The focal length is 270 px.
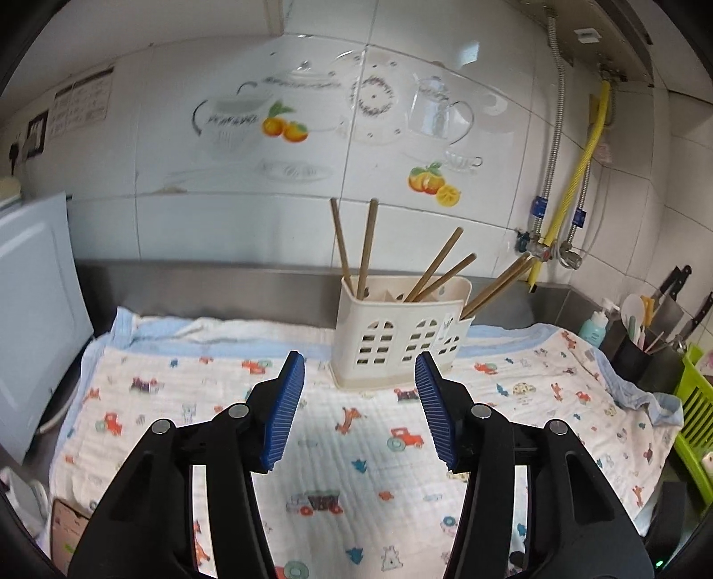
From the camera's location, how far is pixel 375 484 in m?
0.234

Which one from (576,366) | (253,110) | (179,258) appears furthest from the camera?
(576,366)

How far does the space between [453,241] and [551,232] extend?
0.392 metres

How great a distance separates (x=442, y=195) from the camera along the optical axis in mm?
422

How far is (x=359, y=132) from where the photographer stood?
1.145 ft

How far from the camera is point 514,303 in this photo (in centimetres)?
54.9

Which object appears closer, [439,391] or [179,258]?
[439,391]

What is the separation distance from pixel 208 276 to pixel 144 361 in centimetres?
16.9

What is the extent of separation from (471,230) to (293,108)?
0.362m

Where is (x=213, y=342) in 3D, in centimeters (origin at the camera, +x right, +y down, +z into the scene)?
(-22.5, 8.3, 37.7)

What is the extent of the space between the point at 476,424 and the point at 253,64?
44.0cm

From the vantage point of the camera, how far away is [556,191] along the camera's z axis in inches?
18.29

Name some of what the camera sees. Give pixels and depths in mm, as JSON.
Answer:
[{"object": "cream utensil holder", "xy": [401, 338], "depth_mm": 331}, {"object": "patterned cloth", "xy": [187, 401], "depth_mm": 274}]

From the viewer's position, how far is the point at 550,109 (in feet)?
1.226

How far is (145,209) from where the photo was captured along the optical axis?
31.7cm

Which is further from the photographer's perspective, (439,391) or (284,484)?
(284,484)

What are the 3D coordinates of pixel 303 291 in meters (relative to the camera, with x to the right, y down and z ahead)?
(-0.085, 0.004, 0.414)

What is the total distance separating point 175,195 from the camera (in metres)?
0.323
